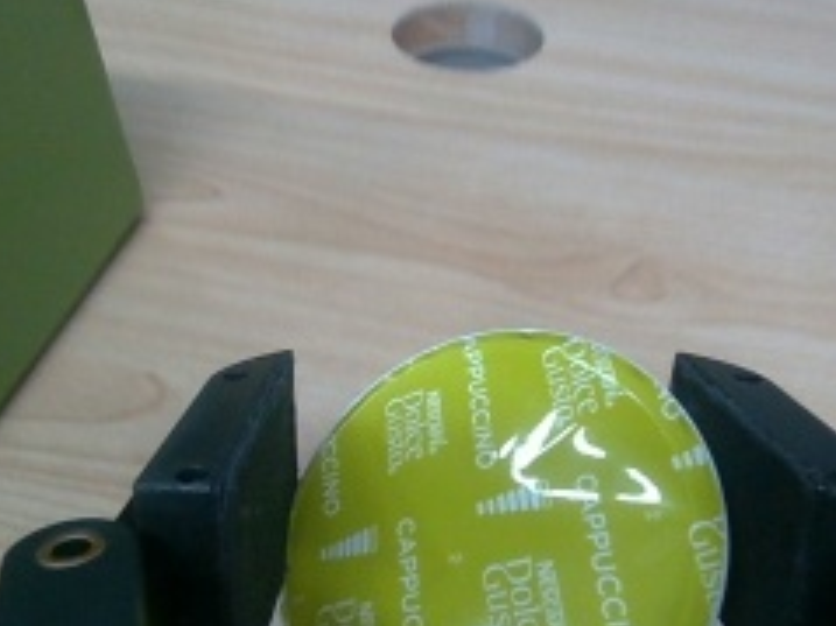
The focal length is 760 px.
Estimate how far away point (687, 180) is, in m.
0.198
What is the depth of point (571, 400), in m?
0.080
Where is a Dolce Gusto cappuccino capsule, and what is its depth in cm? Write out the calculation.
Location: (505, 547)
Edge pixels: (292, 564), (725, 564)
Size in the image = 725 - 292 = 433 px
True size: about 4.4 cm
Depth = focal length * true size / size in the image = 760 * 4.4 / 433 = 7.7 cm
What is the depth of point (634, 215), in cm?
18.9
